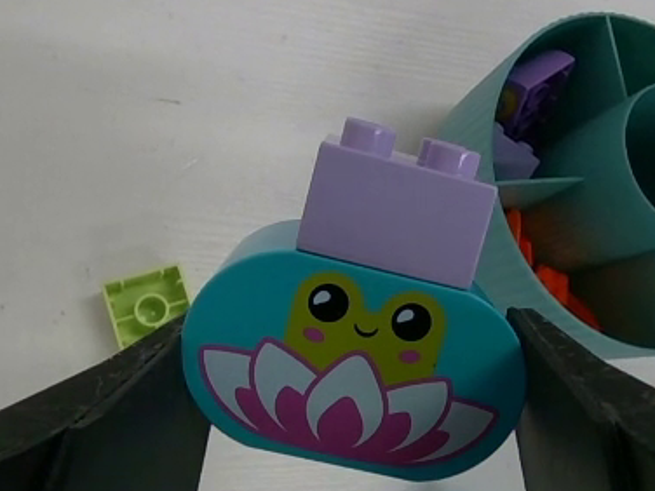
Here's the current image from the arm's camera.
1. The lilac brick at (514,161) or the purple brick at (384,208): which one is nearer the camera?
Pretty sure it's the purple brick.
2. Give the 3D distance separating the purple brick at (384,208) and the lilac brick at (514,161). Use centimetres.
Roughly 18.6 cm in a straight line.
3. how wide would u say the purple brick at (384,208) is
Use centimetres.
Around 2.0 cm across.
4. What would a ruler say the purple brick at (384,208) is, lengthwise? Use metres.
It's about 0.030 m long.
